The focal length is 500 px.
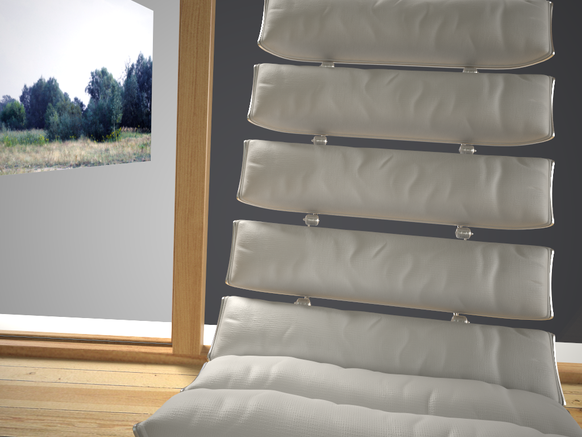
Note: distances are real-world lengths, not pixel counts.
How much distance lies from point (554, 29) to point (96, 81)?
23812 mm

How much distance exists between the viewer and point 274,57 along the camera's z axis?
4.46ft

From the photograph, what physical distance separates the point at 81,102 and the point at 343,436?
23506 millimetres

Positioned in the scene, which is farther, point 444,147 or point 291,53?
point 444,147

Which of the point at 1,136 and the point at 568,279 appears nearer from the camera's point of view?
the point at 568,279

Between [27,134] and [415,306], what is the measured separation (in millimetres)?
20797

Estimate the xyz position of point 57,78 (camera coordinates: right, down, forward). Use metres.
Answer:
(-9.35, -4.97, 20.14)

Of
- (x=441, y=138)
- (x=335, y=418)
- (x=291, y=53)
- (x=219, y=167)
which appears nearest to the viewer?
(x=335, y=418)

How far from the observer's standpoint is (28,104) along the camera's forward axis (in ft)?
61.6

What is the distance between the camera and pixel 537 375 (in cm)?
77

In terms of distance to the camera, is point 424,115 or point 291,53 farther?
point 291,53

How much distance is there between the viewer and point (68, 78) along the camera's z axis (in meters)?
20.8

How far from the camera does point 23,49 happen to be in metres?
18.3

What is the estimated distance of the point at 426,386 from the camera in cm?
72

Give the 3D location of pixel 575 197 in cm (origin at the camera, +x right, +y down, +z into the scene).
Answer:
(81, -2, 143)

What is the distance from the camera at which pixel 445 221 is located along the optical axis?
929mm

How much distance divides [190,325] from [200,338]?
0.16 feet

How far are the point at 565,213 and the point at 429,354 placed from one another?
883 mm

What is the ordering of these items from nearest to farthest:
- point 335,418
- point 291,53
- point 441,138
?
point 335,418
point 441,138
point 291,53

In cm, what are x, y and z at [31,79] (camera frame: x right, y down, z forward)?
(-970, -461, 1883)

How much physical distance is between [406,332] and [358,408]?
0.78ft

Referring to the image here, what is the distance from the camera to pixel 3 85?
17564 mm

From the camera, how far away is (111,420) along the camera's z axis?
3.84ft
